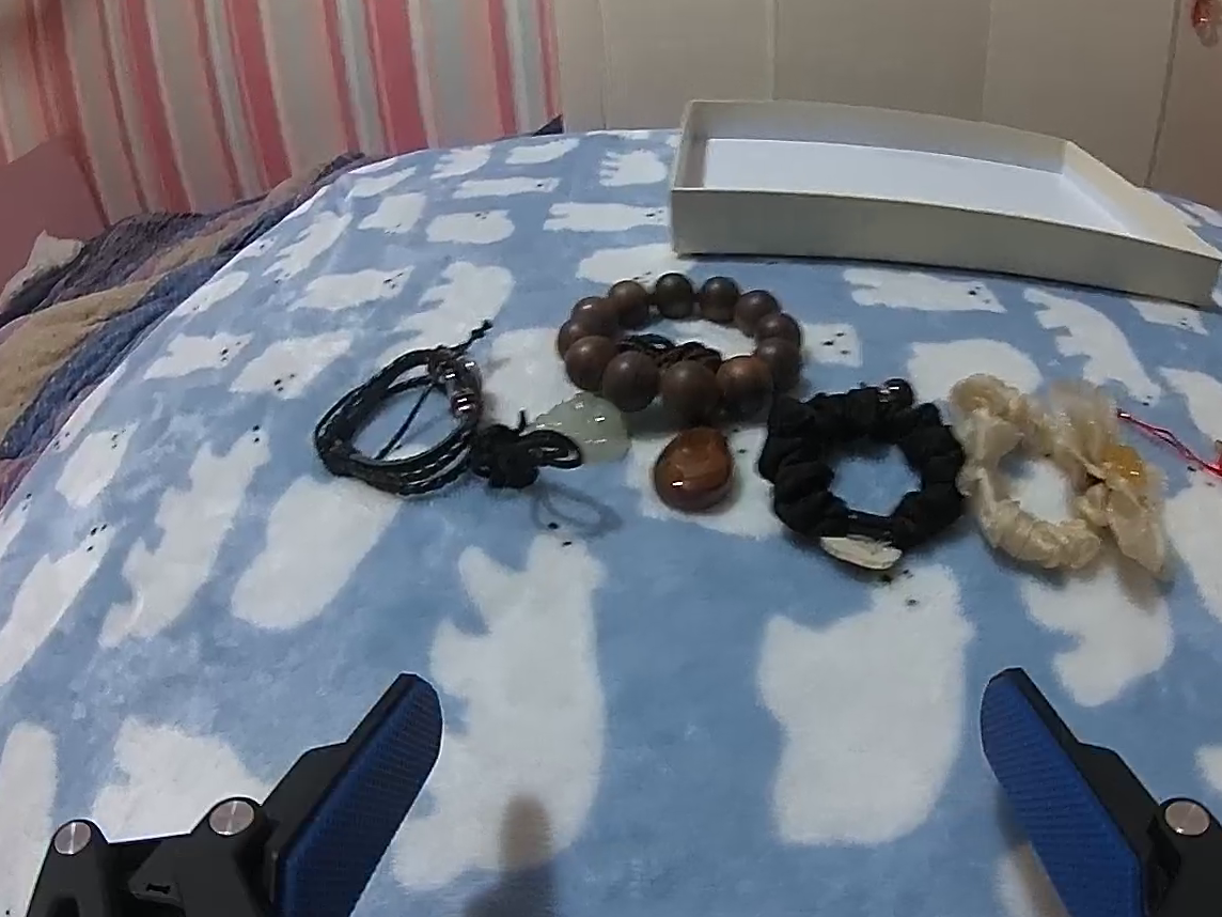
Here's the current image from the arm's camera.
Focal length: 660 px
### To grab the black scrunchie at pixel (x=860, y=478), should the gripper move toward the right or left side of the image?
Right

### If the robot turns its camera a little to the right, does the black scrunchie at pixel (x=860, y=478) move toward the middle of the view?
Yes

